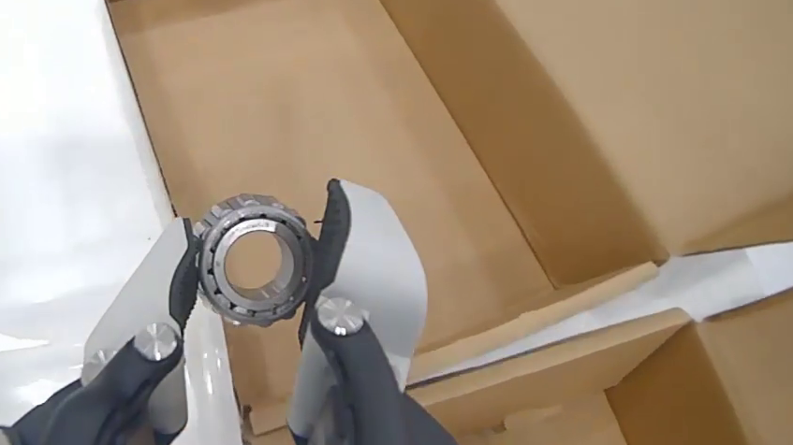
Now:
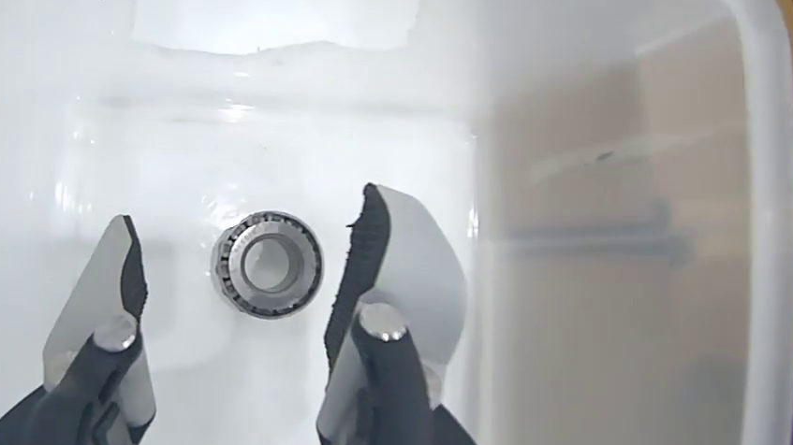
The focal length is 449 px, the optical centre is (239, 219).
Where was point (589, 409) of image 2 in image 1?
out of view
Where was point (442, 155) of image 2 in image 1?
hidden
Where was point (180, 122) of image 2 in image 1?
out of view
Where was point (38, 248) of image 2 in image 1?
out of view
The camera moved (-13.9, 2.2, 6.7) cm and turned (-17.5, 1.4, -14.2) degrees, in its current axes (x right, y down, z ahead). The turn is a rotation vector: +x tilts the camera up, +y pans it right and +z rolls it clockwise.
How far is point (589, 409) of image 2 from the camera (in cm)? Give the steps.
Match in image 1: out of view, so can't triangulate
Estimated depth ≈ 13.4 cm
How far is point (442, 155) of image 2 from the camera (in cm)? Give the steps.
Match in image 1: hidden, so can't triangulate
Estimated depth ≈ 18.1 cm
